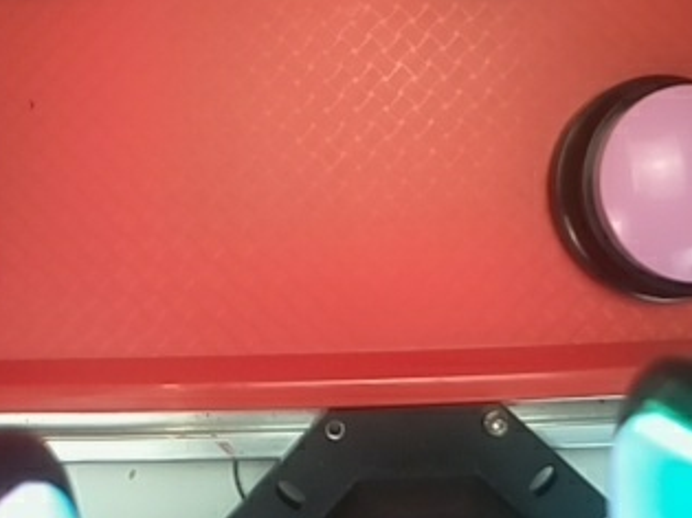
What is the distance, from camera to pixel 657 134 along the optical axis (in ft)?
0.821

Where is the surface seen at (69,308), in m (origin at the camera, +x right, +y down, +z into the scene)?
(-0.108, 0.020, 0.285)

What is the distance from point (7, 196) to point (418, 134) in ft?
0.540

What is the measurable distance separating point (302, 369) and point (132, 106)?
12.3 centimetres

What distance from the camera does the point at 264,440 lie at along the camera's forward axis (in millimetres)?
289

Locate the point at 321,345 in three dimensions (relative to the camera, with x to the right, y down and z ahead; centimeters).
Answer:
(-1.0, 3.4, 28.6)

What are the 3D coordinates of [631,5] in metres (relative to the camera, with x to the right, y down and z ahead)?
(0.117, -0.103, 0.286)

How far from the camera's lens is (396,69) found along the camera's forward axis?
11.23 inches

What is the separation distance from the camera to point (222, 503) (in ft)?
0.954

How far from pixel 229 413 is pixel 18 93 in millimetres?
153

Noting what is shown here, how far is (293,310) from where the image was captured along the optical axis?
11.26 inches

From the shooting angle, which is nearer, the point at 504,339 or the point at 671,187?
the point at 671,187

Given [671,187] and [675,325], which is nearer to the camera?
[671,187]

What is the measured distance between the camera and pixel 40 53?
0.284 m

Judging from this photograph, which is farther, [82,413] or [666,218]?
[82,413]

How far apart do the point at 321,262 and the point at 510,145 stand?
0.088 meters

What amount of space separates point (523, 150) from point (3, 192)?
207 millimetres

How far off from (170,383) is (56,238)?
0.073 m

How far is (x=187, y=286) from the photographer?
0.285 m

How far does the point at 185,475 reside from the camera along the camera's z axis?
0.953 ft

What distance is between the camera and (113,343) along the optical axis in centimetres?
28.5
